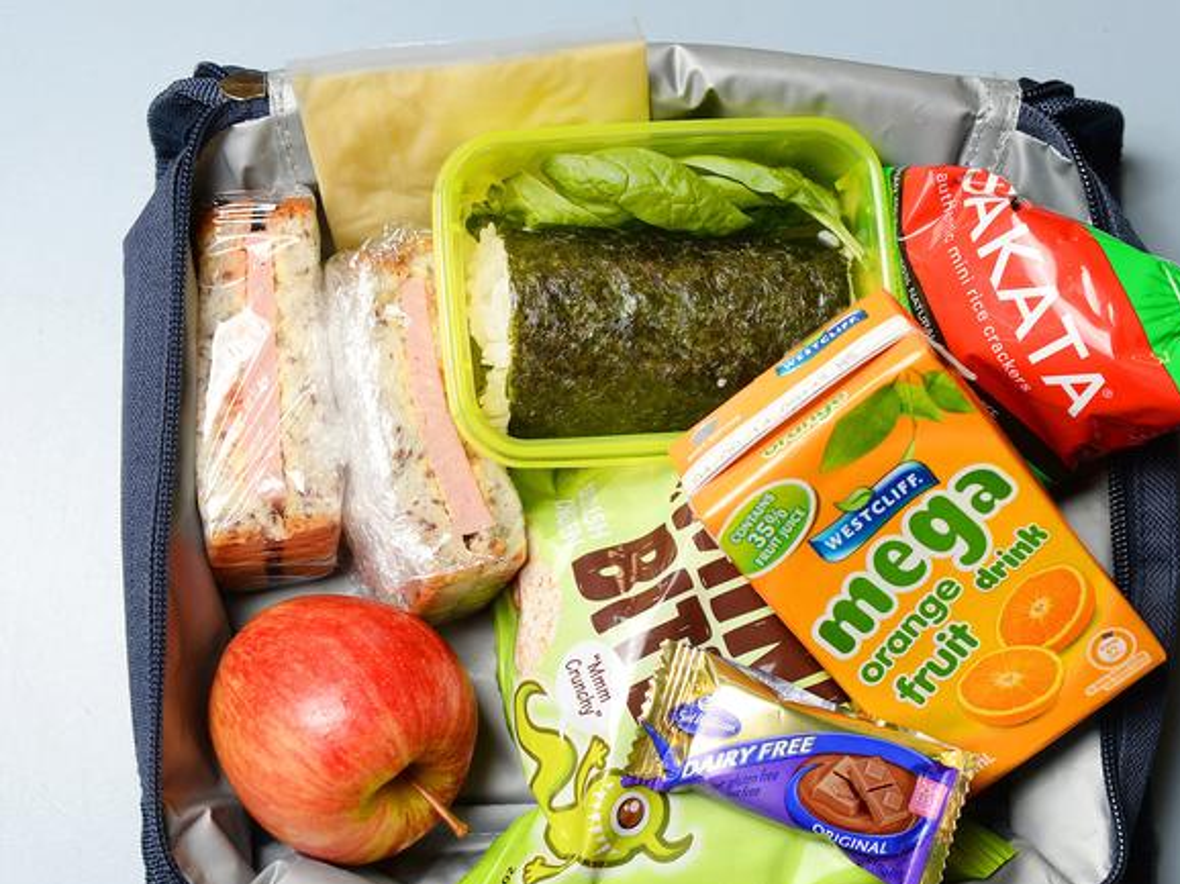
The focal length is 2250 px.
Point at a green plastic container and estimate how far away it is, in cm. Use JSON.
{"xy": [707, 135], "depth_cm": 63.7}
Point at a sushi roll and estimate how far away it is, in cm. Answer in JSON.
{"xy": [637, 321], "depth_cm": 62.2}
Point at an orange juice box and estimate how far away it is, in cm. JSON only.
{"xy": [913, 542], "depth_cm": 60.2}
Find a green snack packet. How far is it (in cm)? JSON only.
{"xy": [597, 699], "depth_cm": 61.2}
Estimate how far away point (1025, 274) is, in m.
0.604
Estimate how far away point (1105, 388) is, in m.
0.594
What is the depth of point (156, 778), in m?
0.588
